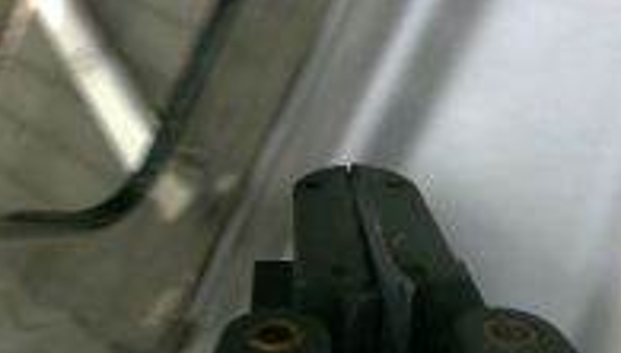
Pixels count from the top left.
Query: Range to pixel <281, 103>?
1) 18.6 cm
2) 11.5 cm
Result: 2
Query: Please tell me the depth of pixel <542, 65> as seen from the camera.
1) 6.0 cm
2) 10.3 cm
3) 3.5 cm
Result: 2
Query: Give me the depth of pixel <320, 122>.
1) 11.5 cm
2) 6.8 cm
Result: 1
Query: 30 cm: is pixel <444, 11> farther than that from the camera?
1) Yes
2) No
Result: 2
